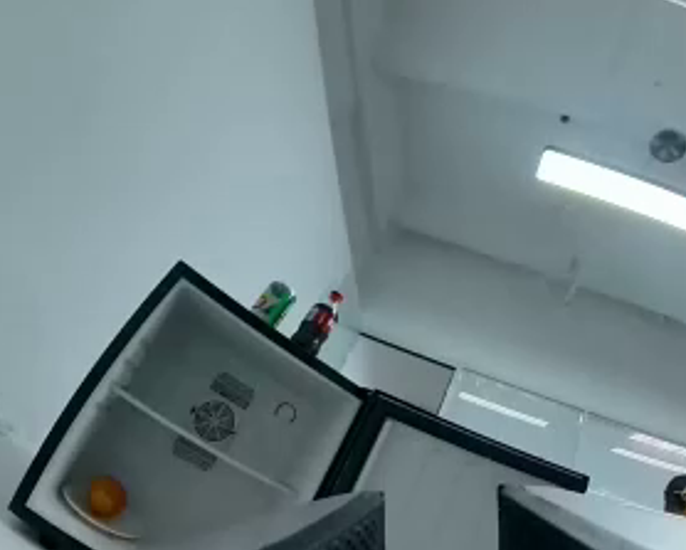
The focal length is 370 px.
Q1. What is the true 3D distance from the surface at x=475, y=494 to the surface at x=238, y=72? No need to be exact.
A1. Approximately 1.5 m

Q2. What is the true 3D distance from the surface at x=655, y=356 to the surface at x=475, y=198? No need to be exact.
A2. Approximately 2.1 m

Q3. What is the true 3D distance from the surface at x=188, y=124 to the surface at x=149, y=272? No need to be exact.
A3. Approximately 0.5 m

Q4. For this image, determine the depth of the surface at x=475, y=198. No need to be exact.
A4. Approximately 2.7 m

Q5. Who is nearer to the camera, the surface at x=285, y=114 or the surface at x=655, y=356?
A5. The surface at x=285, y=114

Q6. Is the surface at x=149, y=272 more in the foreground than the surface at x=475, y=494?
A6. No

